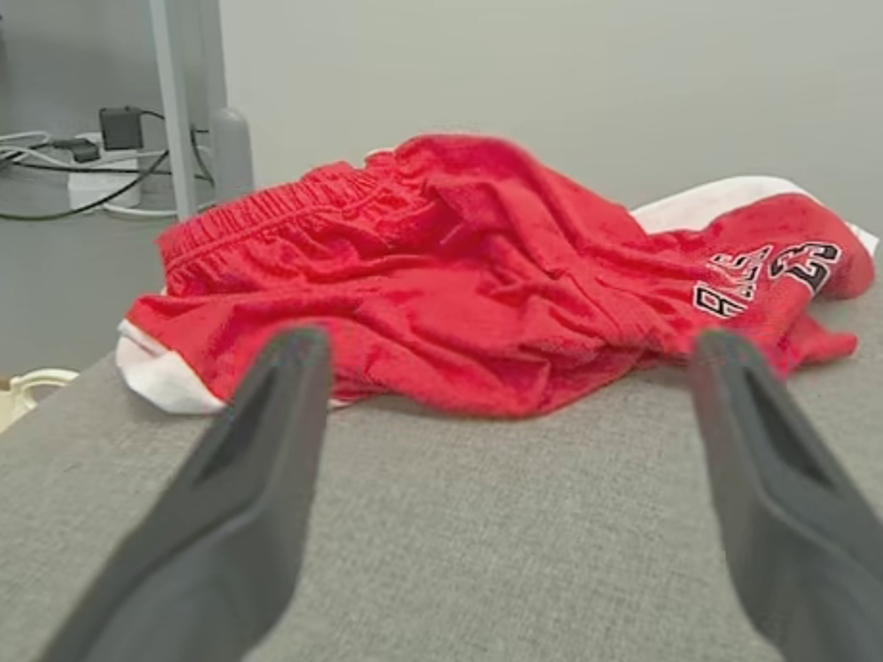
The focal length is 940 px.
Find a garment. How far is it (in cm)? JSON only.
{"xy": [484, 273], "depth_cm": 39.9}
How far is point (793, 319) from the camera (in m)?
0.365
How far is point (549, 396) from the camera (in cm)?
33.8
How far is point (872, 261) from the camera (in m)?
0.463
